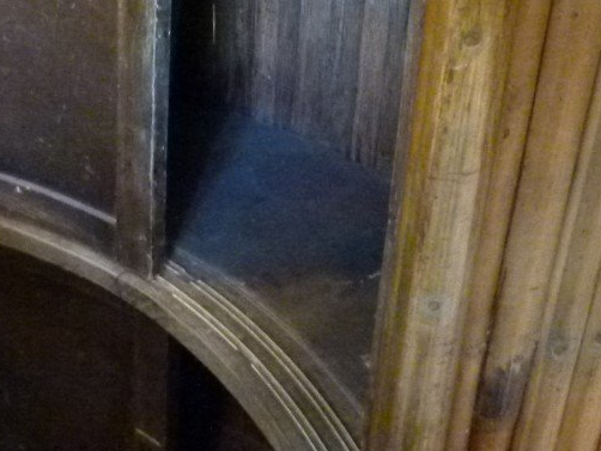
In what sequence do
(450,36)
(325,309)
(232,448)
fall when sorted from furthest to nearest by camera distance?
1. (232,448)
2. (325,309)
3. (450,36)

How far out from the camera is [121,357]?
3.86 feet

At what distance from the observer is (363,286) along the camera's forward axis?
981mm

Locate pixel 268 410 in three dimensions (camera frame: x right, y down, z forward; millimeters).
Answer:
(-25, 144, 874)

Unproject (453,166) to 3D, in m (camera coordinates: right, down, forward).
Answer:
(0.08, -0.03, 0.60)

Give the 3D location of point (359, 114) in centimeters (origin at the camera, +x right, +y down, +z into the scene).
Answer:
(6, -11, 112)

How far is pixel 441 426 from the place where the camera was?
0.71m

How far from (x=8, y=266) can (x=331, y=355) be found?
0.43 m

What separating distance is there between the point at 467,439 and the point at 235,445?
0.63 m

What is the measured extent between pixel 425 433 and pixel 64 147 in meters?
0.46

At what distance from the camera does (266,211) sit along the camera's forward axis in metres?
1.08

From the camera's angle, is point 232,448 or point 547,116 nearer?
point 547,116

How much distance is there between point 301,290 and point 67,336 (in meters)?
0.35

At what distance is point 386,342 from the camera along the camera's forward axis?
2.29 feet

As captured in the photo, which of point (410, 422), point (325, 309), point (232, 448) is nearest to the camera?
point (410, 422)

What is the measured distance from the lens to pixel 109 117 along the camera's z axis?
3.10 ft

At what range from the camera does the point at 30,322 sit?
1.21 meters

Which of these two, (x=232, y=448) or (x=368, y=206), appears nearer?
(x=368, y=206)

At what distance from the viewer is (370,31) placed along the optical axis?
1.06 m

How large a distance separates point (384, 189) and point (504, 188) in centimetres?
49

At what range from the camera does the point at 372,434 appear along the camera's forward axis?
0.73 meters

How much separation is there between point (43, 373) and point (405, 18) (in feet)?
1.88

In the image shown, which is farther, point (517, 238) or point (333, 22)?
point (333, 22)
